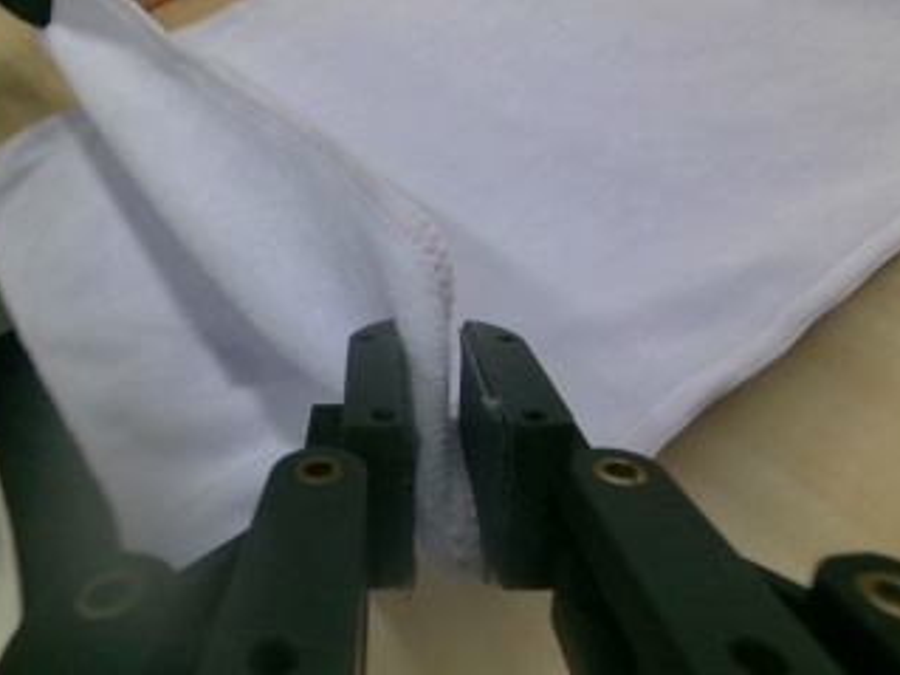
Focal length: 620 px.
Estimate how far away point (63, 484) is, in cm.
26.6
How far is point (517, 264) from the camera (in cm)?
20.4
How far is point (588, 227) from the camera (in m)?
0.21
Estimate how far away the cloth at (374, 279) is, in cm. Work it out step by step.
Physical size: about 30.9 cm
Edges: (1, 279), (861, 279)
Size in pixels = 861 - 1 = 860 px
Distance from the camera = focal length * physical size / size in pixels = 620 * 30.9 / 860 = 22.3 cm
